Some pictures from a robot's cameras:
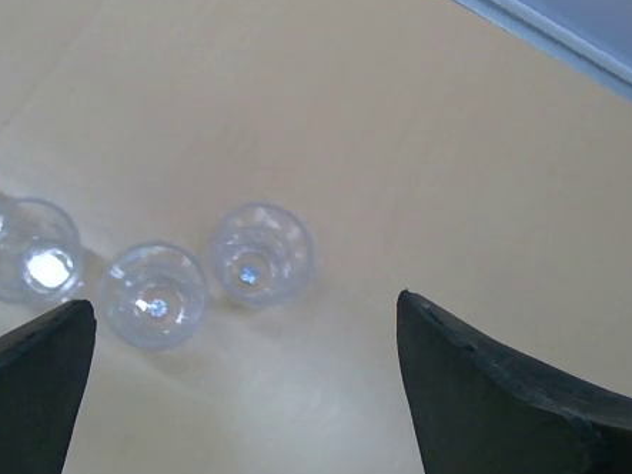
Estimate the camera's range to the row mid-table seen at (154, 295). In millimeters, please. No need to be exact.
383
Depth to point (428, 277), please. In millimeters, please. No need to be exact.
438
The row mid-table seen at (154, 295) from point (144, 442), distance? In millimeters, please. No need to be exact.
97
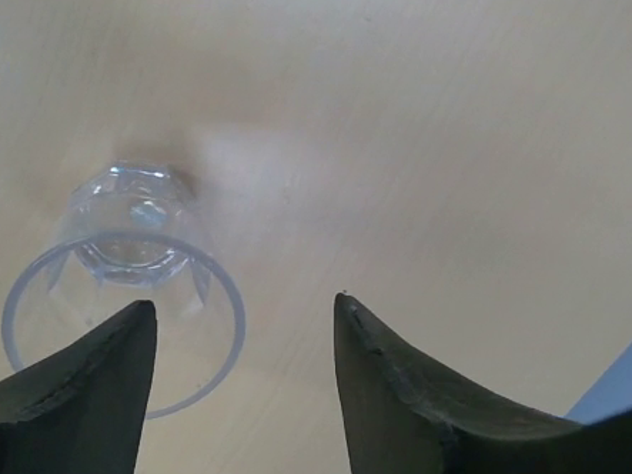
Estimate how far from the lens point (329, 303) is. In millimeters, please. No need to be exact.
254
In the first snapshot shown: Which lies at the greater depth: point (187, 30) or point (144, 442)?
point (187, 30)
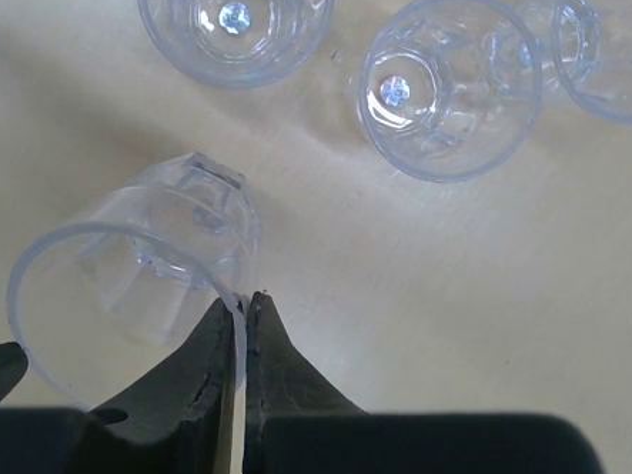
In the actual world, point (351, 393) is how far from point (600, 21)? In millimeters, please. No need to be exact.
213
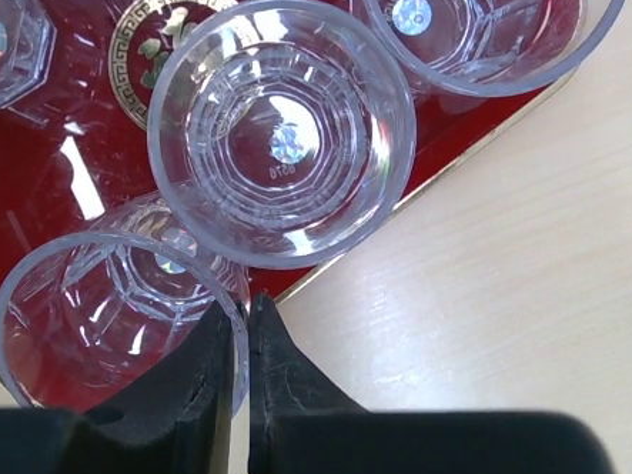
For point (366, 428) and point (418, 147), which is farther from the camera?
point (418, 147)
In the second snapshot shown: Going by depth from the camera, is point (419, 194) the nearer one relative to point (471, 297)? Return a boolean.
True
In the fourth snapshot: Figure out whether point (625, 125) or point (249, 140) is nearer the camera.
point (249, 140)
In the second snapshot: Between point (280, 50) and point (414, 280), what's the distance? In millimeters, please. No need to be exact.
120
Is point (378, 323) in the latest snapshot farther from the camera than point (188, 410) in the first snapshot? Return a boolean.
False
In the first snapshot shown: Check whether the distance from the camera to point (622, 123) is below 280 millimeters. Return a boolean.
False
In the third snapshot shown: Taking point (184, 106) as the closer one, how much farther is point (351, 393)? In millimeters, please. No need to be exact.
46
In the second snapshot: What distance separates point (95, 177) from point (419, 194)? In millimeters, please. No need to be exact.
129
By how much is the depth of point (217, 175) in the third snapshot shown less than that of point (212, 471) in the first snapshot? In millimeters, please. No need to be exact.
113
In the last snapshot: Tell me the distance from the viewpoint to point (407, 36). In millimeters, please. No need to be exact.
195
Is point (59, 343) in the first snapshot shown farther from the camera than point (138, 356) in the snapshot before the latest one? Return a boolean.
False
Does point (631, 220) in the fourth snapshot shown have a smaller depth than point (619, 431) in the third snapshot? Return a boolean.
True
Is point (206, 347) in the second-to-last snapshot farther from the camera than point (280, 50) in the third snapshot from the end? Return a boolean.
False
